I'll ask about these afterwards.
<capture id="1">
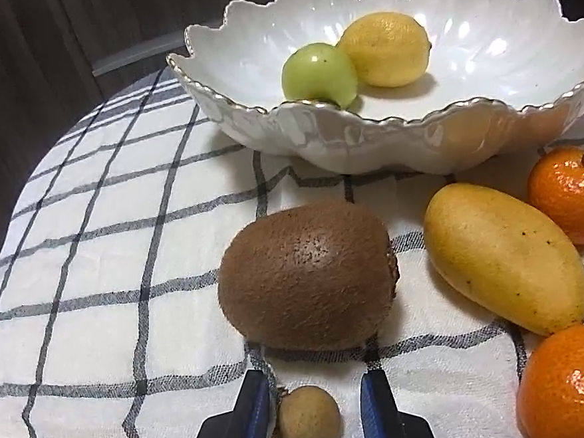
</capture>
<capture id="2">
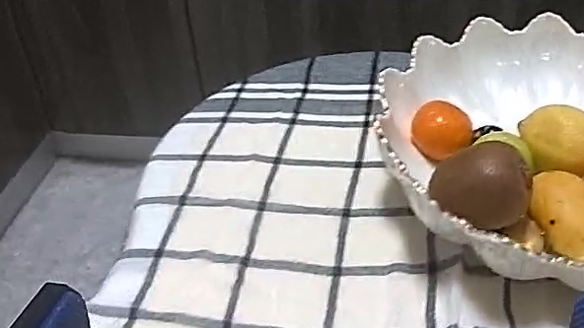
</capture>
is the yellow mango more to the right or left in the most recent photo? right
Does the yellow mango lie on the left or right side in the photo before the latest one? right
